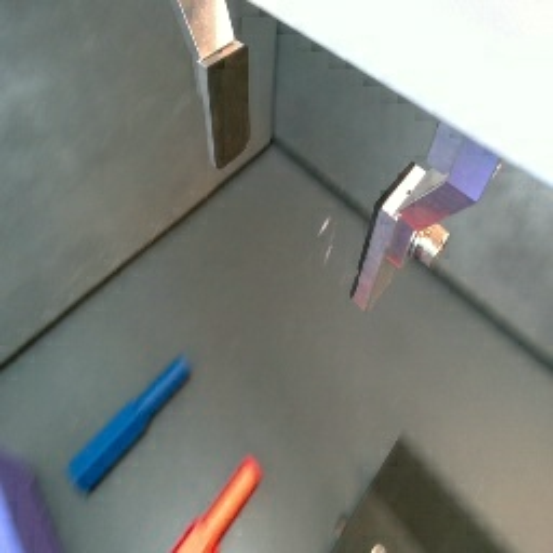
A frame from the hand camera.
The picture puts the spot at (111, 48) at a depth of 325 millimetres.
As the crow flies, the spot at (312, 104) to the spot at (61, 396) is 350 millimetres.
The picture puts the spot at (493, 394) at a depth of 284 millimetres.
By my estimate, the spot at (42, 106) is 301 millimetres from the camera.
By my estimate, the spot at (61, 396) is 287 millimetres from the camera.
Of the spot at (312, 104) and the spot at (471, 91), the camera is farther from the spot at (312, 104).
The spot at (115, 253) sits 340 millimetres from the camera.
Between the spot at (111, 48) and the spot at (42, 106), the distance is 76 millimetres.
